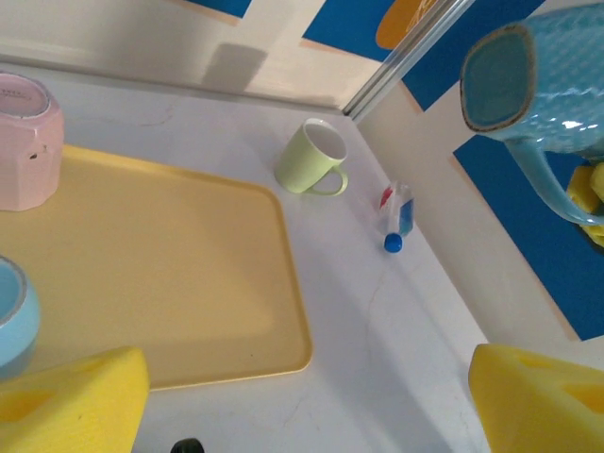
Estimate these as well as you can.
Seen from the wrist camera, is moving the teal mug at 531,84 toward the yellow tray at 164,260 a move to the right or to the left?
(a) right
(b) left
(b)
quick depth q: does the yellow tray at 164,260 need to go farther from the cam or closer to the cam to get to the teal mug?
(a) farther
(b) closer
(b)
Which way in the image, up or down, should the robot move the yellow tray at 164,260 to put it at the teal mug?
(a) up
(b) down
(a)
